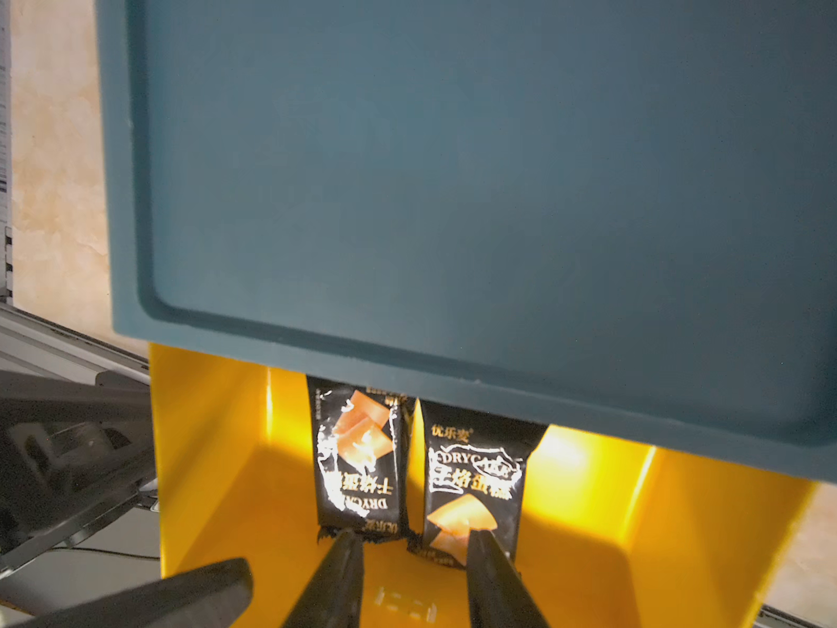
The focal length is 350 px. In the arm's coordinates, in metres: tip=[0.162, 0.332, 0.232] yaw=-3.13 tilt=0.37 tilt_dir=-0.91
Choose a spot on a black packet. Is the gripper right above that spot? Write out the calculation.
Black packet: pixel (358, 415)
Where the gripper would land: (460, 435)
Gap right in the image ≈ -0.044 m
Gap up in the image ≈ 0.005 m
Image right, in the arm's axes = (cos(yaw), sin(yaw)) = (cos(-3.13), sin(-3.13)) = (-1.000, -0.012)
Image up, in the arm's axes = (-sin(yaw), cos(yaw)) = (0.012, -1.000)
Move = gap right · image right + gap up · image up = -0.044 · (-1.000, -0.012) + 0.005 · (0.012, -1.000) = (0.044, -0.004) m
Target = tip + move = (0.162, 0.332) + (0.044, -0.004) = (0.206, 0.328) m
Distance to move = √(0.044² + (-0.004)²) = 0.044 m
Lined up (within 0.02 m)? 0.044 ≥ 0.02, so no
